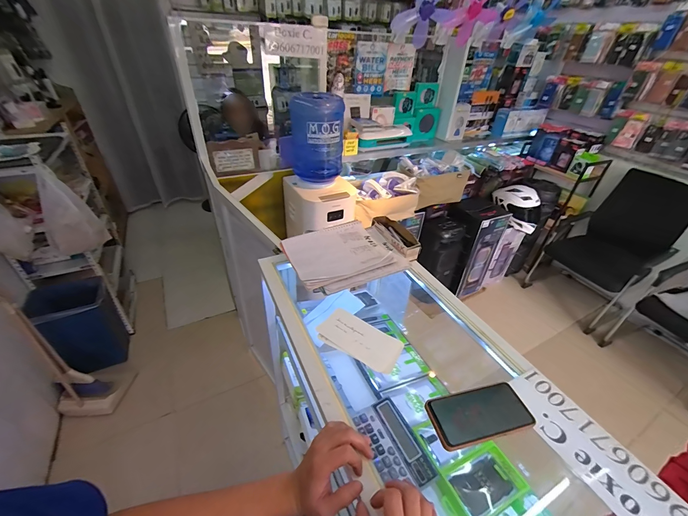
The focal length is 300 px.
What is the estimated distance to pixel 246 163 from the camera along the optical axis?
1.51 meters

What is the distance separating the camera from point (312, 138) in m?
1.35

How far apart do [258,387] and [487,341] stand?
1453mm

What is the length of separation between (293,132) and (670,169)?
2363mm

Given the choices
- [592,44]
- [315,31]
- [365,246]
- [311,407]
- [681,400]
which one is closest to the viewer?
[365,246]

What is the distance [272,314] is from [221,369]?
108.5 centimetres

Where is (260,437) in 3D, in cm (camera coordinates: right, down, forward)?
(-46.8, 100.9, 166.5)

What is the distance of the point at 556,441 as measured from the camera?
46.4cm

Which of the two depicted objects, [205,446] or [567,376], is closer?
[205,446]

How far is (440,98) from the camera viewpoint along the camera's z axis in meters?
2.13

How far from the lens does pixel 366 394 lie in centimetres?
78.4

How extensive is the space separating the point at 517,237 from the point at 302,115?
1.74 metres

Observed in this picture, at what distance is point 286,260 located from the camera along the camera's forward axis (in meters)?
0.81

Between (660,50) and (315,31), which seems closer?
(315,31)

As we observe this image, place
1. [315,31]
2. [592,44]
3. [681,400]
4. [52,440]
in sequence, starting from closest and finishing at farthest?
1. [315,31]
2. [52,440]
3. [681,400]
4. [592,44]

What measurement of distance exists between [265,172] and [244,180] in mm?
118

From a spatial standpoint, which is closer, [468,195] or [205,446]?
[205,446]

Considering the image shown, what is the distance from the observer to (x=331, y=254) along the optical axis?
78.1 centimetres

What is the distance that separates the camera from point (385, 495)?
35.7cm

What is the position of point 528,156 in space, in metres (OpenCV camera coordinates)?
(1.499, -0.828, 2.398)

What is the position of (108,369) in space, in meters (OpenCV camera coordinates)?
(-1.324, 0.630, 1.667)

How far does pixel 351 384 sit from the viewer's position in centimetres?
78.9

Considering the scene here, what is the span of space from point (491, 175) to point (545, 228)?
0.66 m
